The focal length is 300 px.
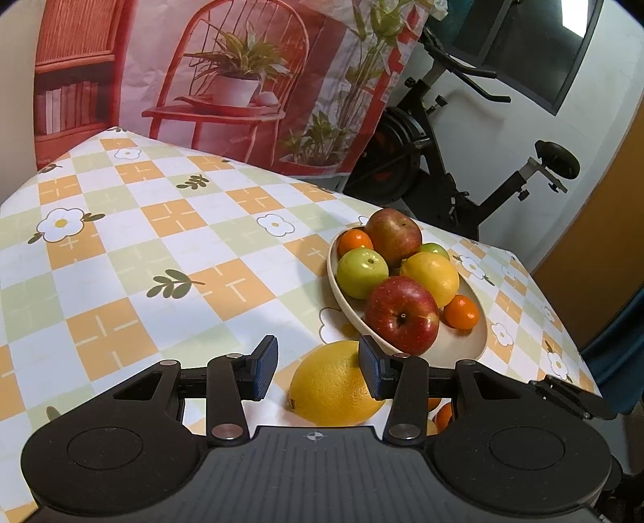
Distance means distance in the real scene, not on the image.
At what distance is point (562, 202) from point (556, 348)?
1.10m

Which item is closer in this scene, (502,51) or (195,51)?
(195,51)

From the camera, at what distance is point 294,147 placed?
3.339ft

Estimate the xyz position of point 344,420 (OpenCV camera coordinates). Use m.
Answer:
(0.016, 0.083, 0.154)

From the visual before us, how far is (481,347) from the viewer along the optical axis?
0.27 m

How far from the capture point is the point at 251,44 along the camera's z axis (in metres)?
0.61

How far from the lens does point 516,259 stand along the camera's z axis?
23.63 inches

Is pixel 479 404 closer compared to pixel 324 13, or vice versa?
pixel 479 404

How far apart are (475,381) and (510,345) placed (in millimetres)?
334

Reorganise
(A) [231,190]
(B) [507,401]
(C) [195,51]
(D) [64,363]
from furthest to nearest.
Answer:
(C) [195,51] > (A) [231,190] > (D) [64,363] > (B) [507,401]

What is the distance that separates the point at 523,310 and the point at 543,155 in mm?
796

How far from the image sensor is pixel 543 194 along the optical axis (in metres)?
1.10

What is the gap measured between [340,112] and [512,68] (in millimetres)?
1038

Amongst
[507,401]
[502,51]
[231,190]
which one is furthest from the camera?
[502,51]

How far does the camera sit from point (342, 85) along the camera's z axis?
36.58 inches

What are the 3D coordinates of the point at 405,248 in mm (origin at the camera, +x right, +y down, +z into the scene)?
(93, -24, 305)

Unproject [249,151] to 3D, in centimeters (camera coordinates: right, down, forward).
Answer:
(-21.0, -38.5, 88.9)

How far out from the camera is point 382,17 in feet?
2.49

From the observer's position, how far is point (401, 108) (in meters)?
1.20

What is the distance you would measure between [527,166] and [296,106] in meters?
0.90

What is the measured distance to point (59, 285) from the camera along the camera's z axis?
177mm

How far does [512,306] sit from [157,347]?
485 millimetres

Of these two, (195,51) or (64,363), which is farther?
(195,51)
